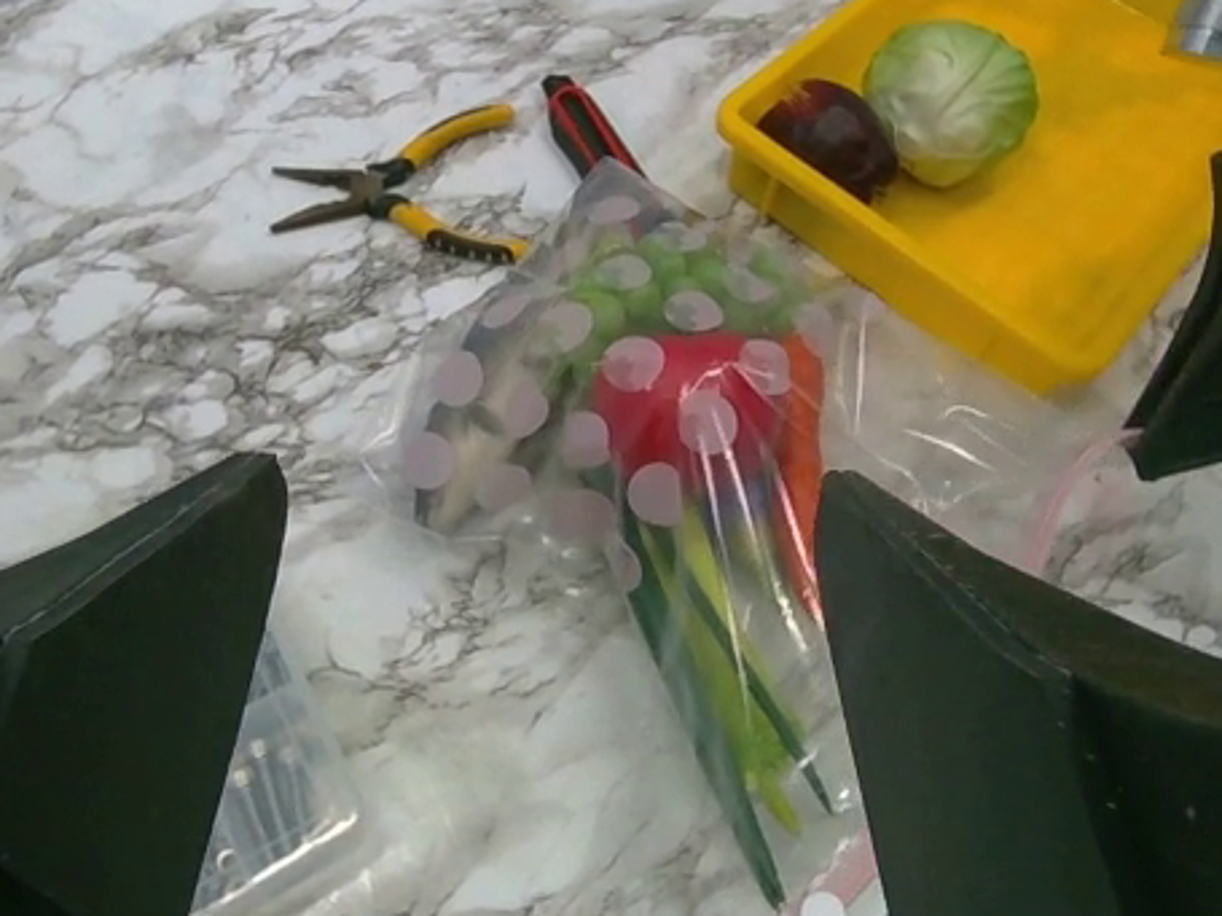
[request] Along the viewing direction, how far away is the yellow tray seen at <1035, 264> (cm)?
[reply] 62.5cm
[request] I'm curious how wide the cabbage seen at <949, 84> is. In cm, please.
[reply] 8.5cm
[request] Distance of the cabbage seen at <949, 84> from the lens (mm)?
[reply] 589mm
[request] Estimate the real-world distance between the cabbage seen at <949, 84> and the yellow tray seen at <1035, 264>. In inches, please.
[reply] 4.8in
